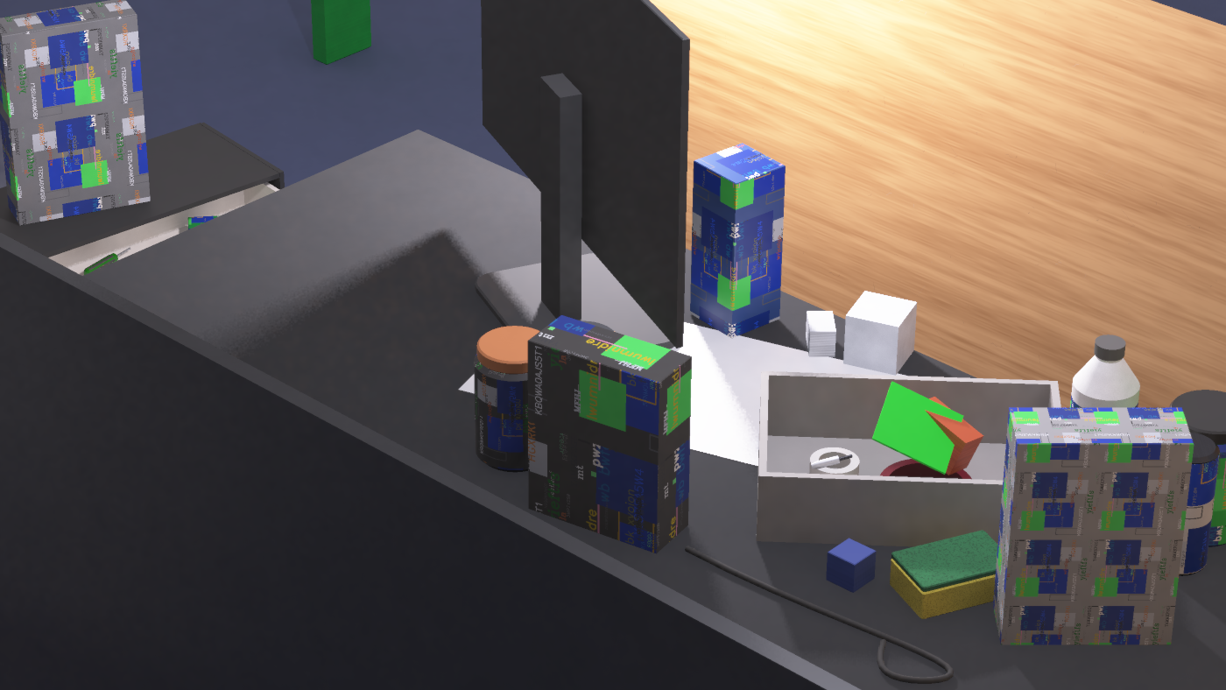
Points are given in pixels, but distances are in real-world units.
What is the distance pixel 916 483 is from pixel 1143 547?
0.831ft

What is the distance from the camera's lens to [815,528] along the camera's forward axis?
122.47 inches

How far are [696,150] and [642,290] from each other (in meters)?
0.83

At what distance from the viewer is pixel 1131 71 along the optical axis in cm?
356.0

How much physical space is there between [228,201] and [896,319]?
68.16 inches

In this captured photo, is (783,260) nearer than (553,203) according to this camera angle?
No

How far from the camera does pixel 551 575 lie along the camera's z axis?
289.3cm

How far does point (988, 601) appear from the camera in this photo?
3.03m

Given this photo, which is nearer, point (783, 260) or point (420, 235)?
point (420, 235)

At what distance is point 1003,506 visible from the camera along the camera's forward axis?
116.47 inches

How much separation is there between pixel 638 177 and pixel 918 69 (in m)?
0.66

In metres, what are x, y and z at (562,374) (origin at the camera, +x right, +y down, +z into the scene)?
(-0.048, 0.028, 3.067)

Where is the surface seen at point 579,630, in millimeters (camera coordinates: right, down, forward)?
(-30, 257, 2894)

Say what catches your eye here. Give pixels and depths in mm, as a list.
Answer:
- block [880, 333]: 3383 mm
- plug [828, 461]: 3191 mm

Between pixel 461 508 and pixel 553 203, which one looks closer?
pixel 461 508

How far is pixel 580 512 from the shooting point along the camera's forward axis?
313.3 centimetres

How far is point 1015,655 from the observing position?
296.1cm

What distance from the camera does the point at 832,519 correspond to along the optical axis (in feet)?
10.19
